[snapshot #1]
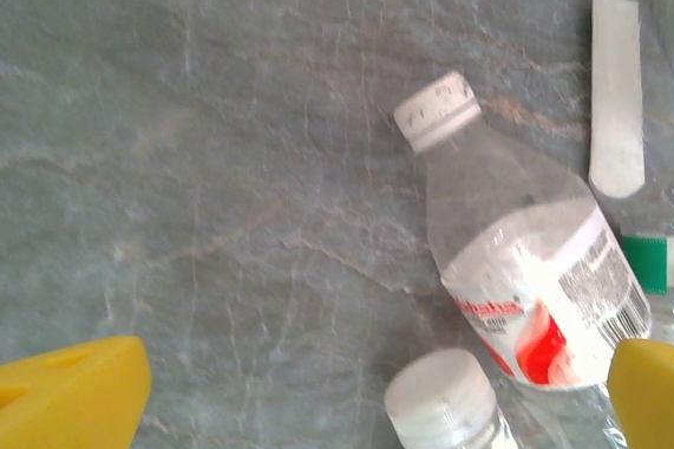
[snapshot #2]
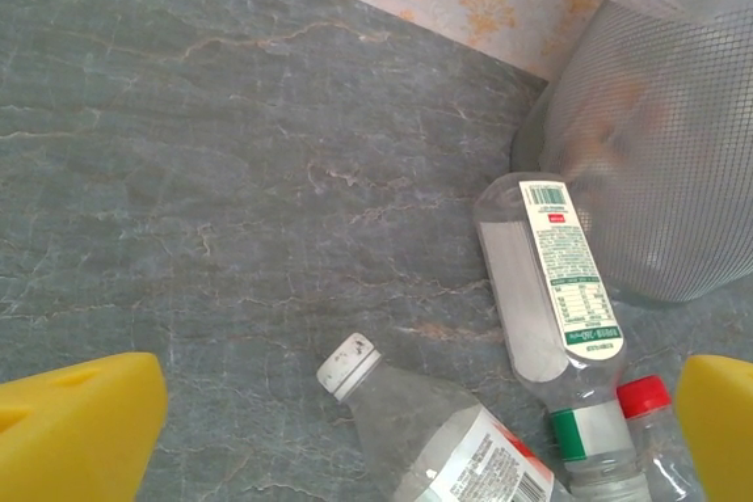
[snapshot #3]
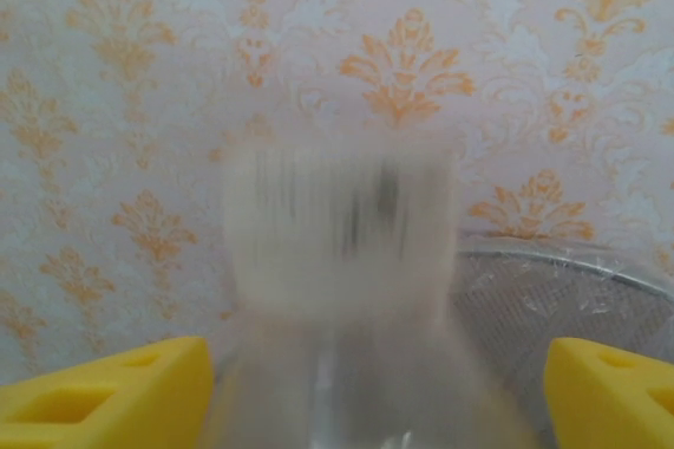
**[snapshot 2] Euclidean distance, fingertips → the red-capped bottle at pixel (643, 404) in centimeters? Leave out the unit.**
27.4

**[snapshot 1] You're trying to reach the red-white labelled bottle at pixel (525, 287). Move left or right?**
right

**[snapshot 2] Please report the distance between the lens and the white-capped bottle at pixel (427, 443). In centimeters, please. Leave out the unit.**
23.8

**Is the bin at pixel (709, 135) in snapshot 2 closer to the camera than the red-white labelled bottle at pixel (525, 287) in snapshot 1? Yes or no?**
no

